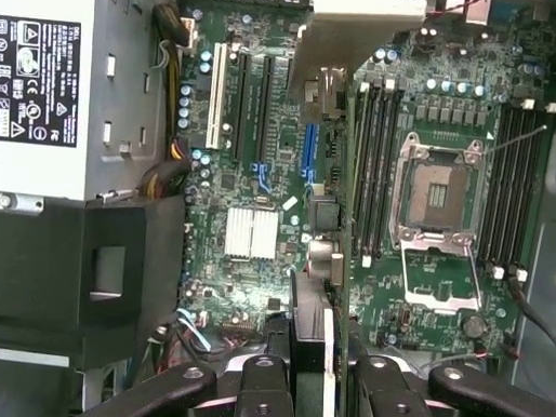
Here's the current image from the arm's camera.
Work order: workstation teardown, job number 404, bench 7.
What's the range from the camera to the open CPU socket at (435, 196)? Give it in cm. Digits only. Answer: 36.5
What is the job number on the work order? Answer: Job number 404.
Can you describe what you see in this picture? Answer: I'm looking at the inside of a desktop computer, with a green motherboard, a CPU socket, memory slots, a metal power supply and black gripper parts at the bottom.
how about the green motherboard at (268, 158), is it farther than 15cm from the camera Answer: Yes
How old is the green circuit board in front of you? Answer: I can't tell the board's age from a photo.
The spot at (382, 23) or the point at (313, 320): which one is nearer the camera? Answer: spot at (382, 23)
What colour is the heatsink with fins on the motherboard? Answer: White or silver.
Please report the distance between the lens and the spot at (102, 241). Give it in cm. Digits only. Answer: 24.2
